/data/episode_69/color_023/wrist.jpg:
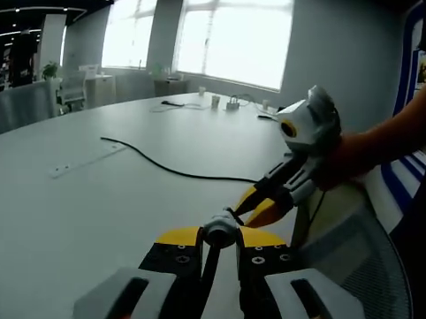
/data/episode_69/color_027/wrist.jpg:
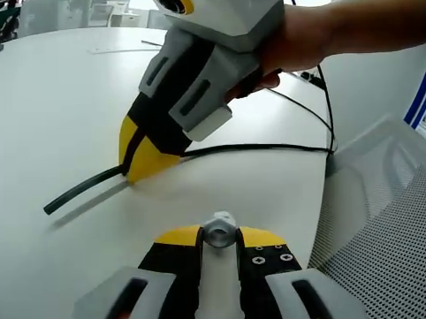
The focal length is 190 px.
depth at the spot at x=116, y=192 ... 0.14 meters
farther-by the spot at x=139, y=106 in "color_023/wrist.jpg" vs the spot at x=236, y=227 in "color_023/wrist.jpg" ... 1.05 meters
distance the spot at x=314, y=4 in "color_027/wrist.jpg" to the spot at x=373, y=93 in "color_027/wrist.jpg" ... 1.46 meters
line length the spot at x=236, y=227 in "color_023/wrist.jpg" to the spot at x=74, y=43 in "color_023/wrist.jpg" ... 7.90 meters
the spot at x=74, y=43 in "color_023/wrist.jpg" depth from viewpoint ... 4.44 meters
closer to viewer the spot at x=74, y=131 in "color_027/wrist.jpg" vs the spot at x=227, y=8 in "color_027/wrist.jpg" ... the spot at x=227, y=8 in "color_027/wrist.jpg"
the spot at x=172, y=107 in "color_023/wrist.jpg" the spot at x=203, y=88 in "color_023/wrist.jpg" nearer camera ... the spot at x=172, y=107 in "color_023/wrist.jpg"
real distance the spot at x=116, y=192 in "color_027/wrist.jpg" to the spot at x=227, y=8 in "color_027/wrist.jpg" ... 0.15 meters
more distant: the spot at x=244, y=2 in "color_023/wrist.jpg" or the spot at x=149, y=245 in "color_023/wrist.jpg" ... the spot at x=244, y=2 in "color_023/wrist.jpg"
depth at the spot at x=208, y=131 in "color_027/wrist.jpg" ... 0.13 meters
